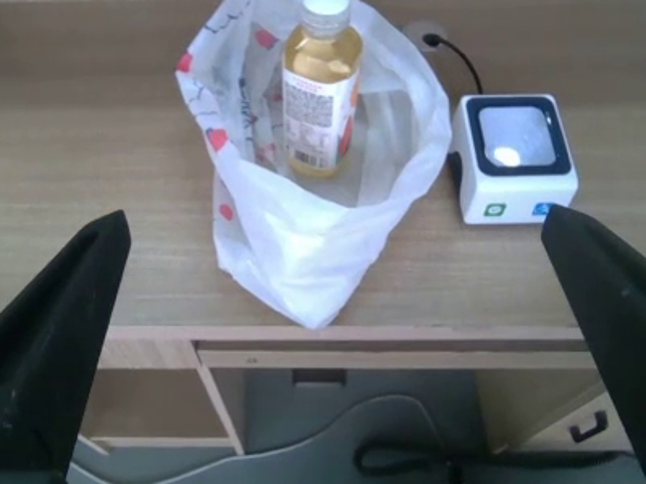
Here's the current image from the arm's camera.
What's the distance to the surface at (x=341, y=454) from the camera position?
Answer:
107.4 cm.
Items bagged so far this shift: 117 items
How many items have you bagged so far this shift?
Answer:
117 items
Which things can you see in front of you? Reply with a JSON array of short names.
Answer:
["plastic bag", "bottle", "white box-shaped device", "wooden counter", "cables", "drawer handle"]
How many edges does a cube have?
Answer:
12 edges
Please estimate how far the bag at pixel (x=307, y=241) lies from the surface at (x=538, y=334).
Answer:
23.0 cm.
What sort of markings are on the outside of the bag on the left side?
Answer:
Red shapes and dark lettering
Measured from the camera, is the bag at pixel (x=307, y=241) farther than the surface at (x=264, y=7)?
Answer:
No.
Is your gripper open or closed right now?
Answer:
Open
